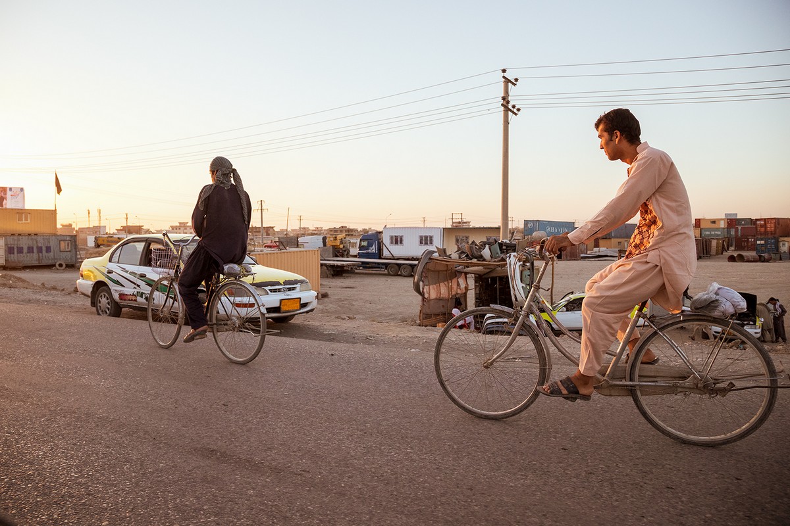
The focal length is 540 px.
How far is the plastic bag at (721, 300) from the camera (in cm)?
291.6
